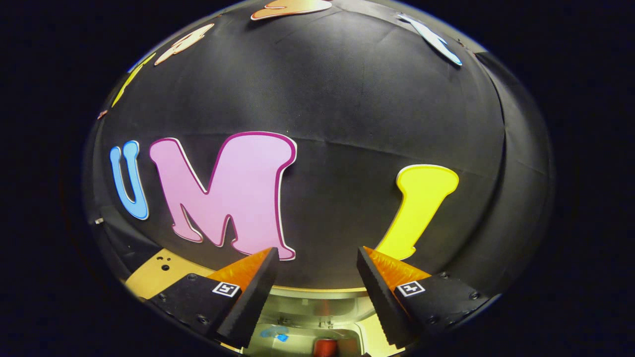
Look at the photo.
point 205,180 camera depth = 24.7 centimetres
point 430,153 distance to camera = 23.2 centimetres
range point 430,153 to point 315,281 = 47.0 centimetres
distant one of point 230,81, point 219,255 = point 219,255
